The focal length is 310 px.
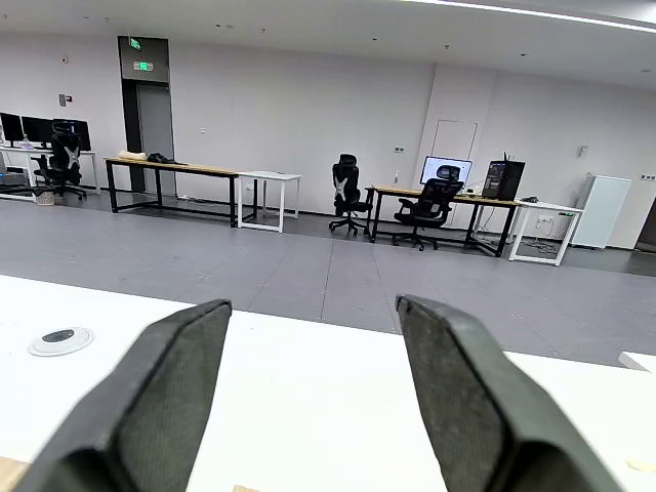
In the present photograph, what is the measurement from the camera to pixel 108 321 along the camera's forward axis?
1.281ft

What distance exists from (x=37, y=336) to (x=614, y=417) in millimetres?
642

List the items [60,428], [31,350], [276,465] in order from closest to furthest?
[60,428], [276,465], [31,350]

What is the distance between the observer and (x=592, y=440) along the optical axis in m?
0.296

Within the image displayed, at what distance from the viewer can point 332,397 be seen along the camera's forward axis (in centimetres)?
30.7

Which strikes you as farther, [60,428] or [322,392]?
[322,392]

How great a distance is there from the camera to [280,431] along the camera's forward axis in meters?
0.265

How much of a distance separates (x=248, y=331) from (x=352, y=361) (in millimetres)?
135

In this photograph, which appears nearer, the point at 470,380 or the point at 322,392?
the point at 470,380

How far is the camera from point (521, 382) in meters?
0.058

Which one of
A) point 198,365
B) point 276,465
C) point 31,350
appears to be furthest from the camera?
point 31,350

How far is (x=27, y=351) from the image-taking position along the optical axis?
32.9 cm

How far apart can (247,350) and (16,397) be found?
20.7 centimetres

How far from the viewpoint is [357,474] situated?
0.236 m

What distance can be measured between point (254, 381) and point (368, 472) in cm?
13.7

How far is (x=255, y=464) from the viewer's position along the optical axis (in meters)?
0.235

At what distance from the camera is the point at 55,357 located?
12.80 inches

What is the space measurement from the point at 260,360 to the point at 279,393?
54mm

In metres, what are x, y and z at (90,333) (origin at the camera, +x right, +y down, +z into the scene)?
(-0.272, 0.073, 0.364)

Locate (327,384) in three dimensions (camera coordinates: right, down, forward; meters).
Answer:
(0.004, 0.118, 0.321)

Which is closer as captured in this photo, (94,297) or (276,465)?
(276,465)

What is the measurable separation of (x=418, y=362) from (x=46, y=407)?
0.335 metres

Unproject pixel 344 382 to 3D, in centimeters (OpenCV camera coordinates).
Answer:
(2.2, 11.8, 32.7)
